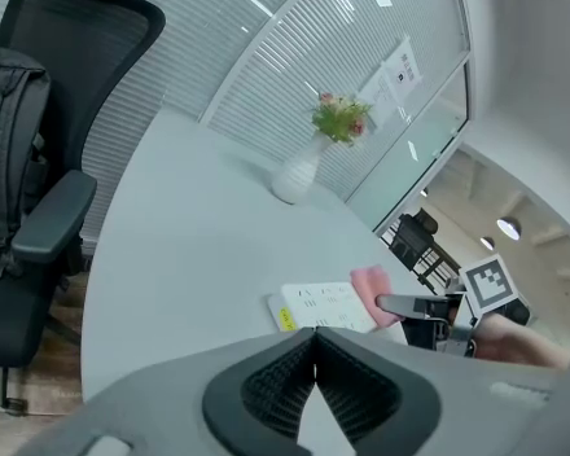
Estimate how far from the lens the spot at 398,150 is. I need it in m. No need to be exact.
~1.3 meters
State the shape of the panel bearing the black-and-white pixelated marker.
Square
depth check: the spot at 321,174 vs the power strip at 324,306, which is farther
the spot at 321,174
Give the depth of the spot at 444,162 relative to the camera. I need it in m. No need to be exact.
~1.8 meters
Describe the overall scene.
A wide, tilted view shows a pale tabletop with a vase of flowers and a white item with slots, which a pink cloth is touching. A hand is holding a device with a black-and-white square marker on the right, and a dark office chair with a backpack sits on the left. Behind the table are glass partitions with blinds, and ceiling lamps hang in the background.
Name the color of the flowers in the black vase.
The vase is white; its flowers are pink and reddish.
